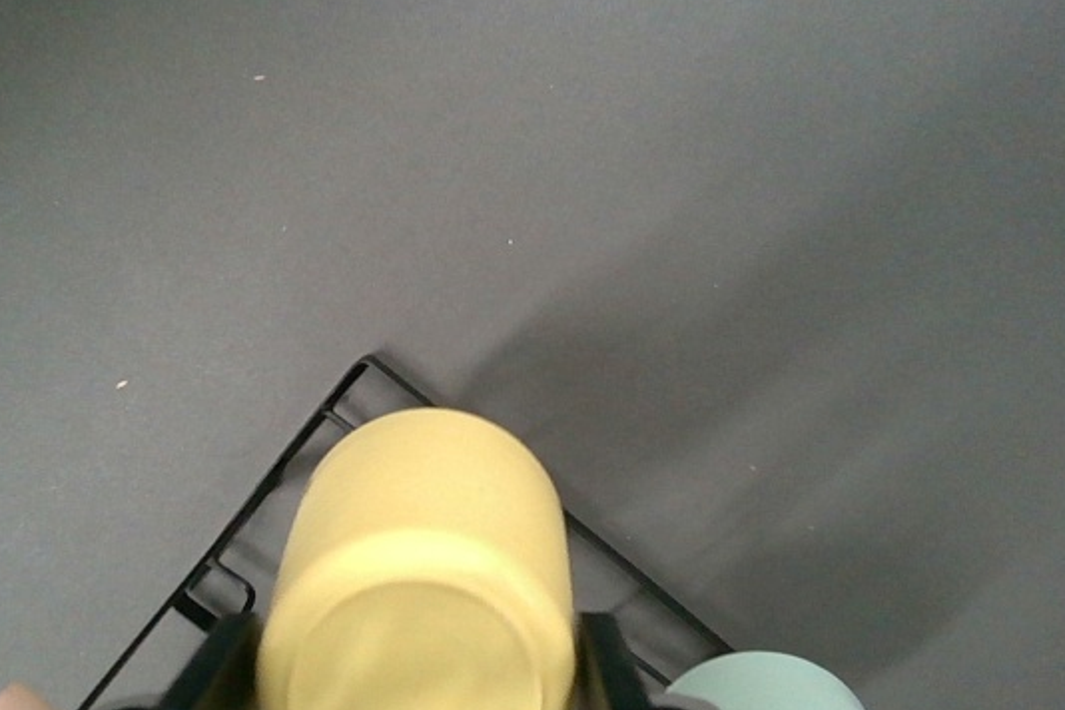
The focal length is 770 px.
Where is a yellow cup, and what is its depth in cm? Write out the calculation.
Location: (417, 625)
Opposite edges: (272, 600), (575, 647)
Size in the image = √((575 − 272)² + (647 − 600)²) = 307 px
True size ≈ 5.6 cm
Depth = focal length × true size ÷ size in the image = 770 × 5.6 ÷ 307 = 14.0 cm
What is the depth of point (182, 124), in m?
0.29
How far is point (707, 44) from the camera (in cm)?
27.8
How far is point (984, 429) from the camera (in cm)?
30.1
